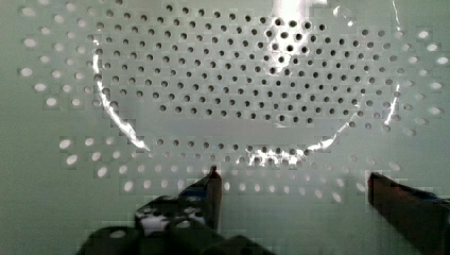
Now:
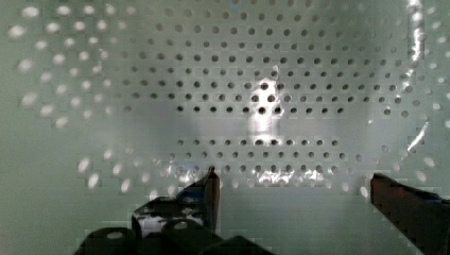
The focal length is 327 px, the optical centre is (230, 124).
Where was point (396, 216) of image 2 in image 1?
on the gripper
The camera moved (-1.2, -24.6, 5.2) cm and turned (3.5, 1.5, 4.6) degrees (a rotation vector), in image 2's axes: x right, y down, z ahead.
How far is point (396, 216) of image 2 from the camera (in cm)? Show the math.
Match in image 1: it moves with the camera, so can't triangulate
Estimated depth ≈ 14.8 cm
